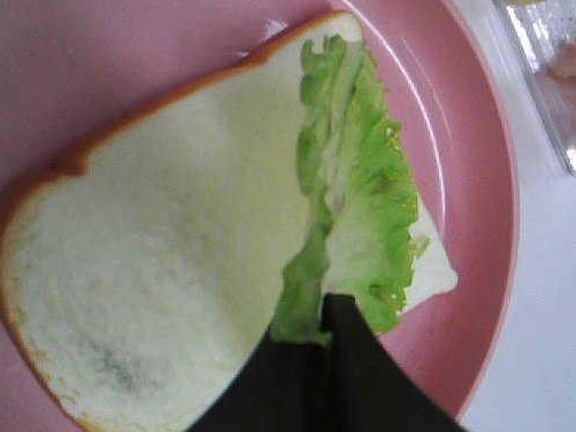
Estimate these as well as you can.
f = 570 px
(1) Report the depth value at the bread at (166,259). Answer in mm.
Solution: 157
(2) How far from the camera would you say pixel (78,87) is? Answer in mm.
Solution: 165
(3) Measure the straight-line distance from the bread at (166,259) to pixel (78,87). Answer in mm.
Solution: 56
(4) Estimate the distance from the camera to pixel (278,82). Answer in mm.
Solution: 170
(5) Tell me how far it is between pixel (458,263) and pixel (45,139). Answer in mm.
Solution: 151
